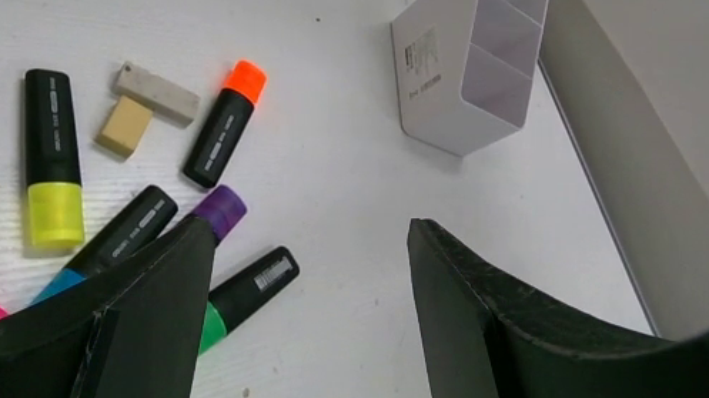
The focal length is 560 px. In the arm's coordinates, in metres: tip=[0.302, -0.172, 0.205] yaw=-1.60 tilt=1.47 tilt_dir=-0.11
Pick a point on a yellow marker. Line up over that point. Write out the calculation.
Yellow marker: at (53, 160)
Spot straight below the gripper: (88, 363)
Error right in the image ≈ -0.045 m
Error up in the image ≈ 0.096 m
Image right, in the arm's axes = (cos(yaw), sin(yaw)) = (cos(-1.60), sin(-1.60)) = (-0.029, -1.000)
Image up, in the arm's axes = (-sin(yaw), cos(yaw)) = (1.000, -0.029)
Move = error right * image right + error up * image up = -0.045 * (-0.029, -1.000) + 0.096 * (1.000, -0.029) = (0.097, 0.042) m
New position = tip + move = (0.302, -0.172) + (0.097, 0.042) = (0.399, -0.130) m
Length of the move = sqrt(0.097^2 + 0.042^2) = 0.106 m
Already lined up (within 0.02 m)? 0.106 >= 0.02, so no
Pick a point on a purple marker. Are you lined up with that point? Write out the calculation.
Purple marker: at (217, 210)
Spot straight below the gripper: (88, 363)
Error right in the image ≈ 0.054 m
Error up in the image ≈ 0.098 m
Image right, in the arm's axes = (cos(yaw), sin(yaw)) = (cos(-1.60), sin(-1.60)) = (-0.029, -1.000)
Image up, in the arm's axes = (-sin(yaw), cos(yaw)) = (1.000, -0.029)
Move = error right * image right + error up * image up = 0.054 * (-0.029, -1.000) + 0.098 * (1.000, -0.029) = (0.096, -0.057) m
New position = tip + move = (0.302, -0.172) + (0.096, -0.057) = (0.398, -0.229) m
Length of the move = sqrt(0.096^2 + (-0.057)^2) = 0.112 m
Lined up (within 0.02 m)? 0.112 >= 0.02, so no
